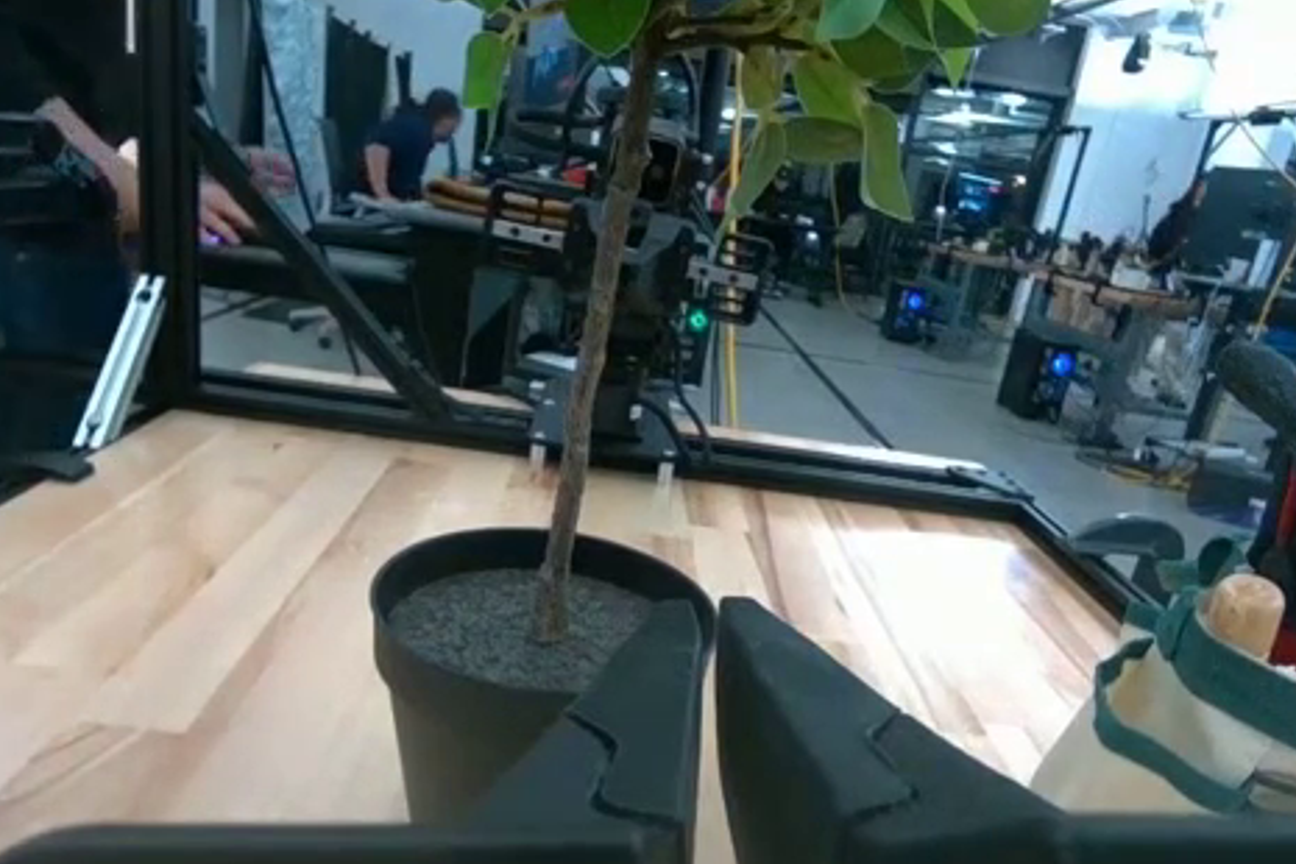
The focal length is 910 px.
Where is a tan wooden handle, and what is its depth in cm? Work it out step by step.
Pixel: (1247, 603)
Opposite edges: (1230, 645), (1257, 577)
Span in pixels = sqrt((1257 - 1230)^2 + (645 - 577)^2) = 73 px
Actual span: about 2.0 cm
Distance = focal length * actual span / span in pixels = 910 * 2.0 / 73 = 24.9 cm
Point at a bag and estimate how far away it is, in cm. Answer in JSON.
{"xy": [1208, 731], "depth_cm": 25.7}
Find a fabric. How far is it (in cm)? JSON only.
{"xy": [32, 296], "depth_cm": 73.9}
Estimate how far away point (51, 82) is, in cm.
72.9
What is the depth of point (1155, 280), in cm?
492.6
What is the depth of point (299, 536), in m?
0.553
